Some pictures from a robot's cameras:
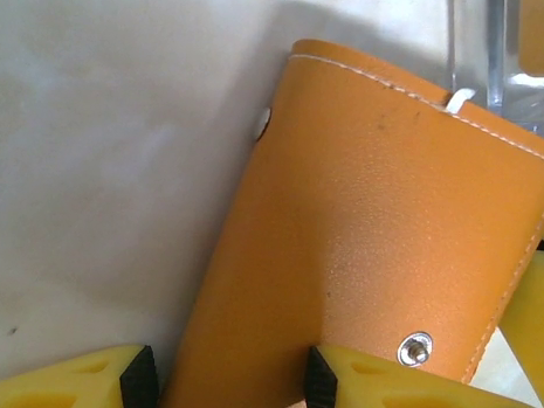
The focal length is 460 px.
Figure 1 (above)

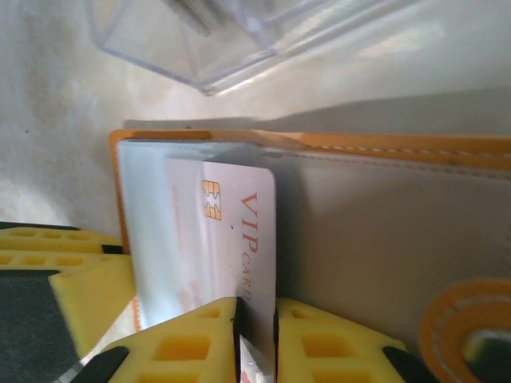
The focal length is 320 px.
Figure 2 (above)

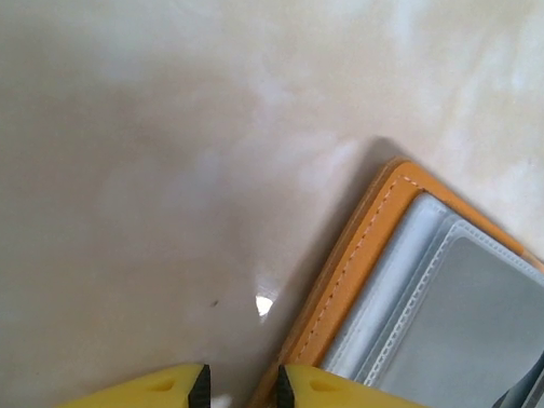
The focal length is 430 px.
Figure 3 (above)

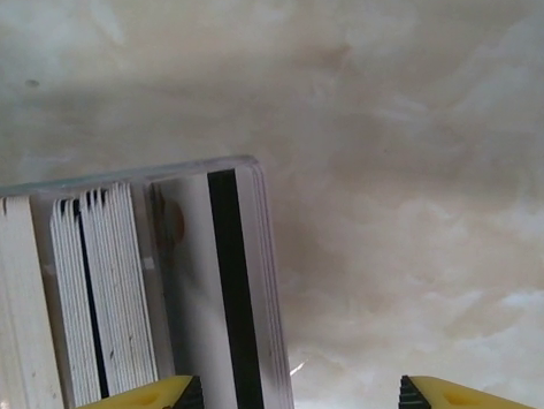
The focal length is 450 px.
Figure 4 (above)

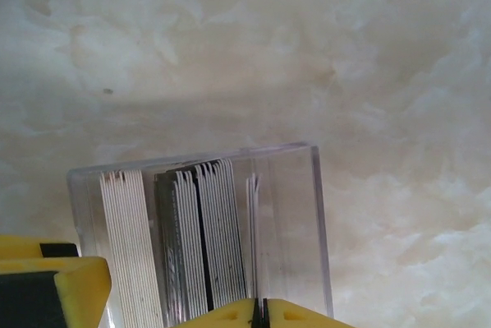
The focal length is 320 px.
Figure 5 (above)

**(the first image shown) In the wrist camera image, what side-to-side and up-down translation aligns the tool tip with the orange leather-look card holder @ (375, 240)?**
0.028 m to the right and 0.025 m up, roughly.

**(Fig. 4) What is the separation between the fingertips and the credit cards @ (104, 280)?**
I estimate 0.055 m.

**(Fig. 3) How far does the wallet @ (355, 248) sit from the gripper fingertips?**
roughly 0.038 m

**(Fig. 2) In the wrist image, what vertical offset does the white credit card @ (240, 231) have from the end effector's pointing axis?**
0.027 m up in the wrist view.

